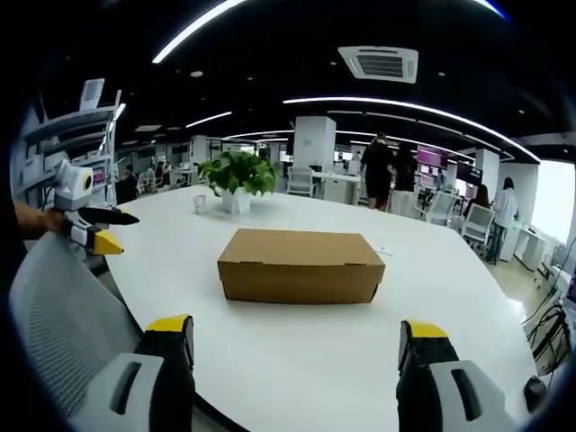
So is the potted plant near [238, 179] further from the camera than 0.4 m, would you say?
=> yes
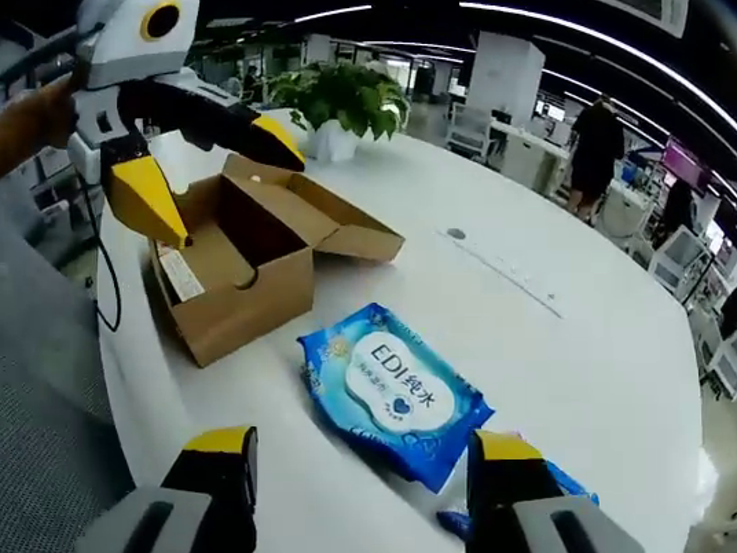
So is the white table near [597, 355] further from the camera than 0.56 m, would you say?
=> no
